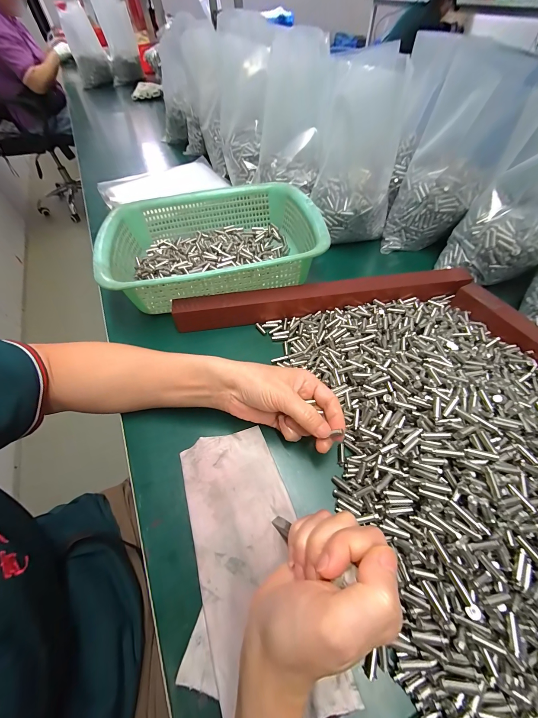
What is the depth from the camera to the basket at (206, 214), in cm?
40.4
